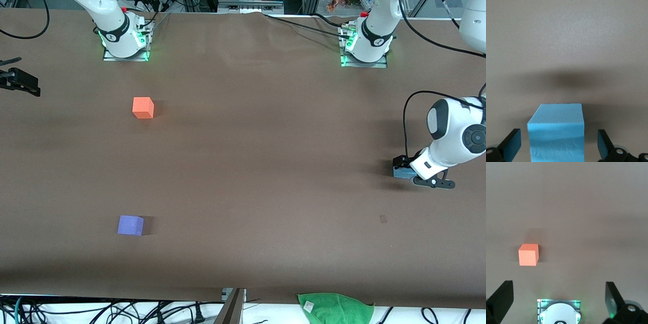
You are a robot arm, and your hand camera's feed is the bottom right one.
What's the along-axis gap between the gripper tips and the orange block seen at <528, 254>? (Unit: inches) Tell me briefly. 15.6in ahead.
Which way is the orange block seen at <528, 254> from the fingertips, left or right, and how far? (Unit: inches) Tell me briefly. About 5.5in left, I think.
